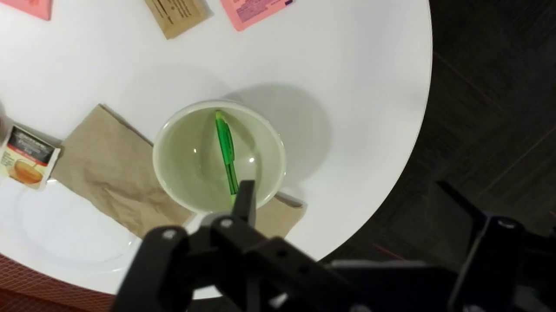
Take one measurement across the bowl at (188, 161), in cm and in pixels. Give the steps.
Real span ≈ 12.9 cm
Edges: (153, 163), (284, 148)
Span in the image = sqrt((284 - 153)^2 + (163 - 148)^2) = 132 px
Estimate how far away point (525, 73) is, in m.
1.242
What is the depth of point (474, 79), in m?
1.238
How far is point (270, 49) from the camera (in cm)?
33.1
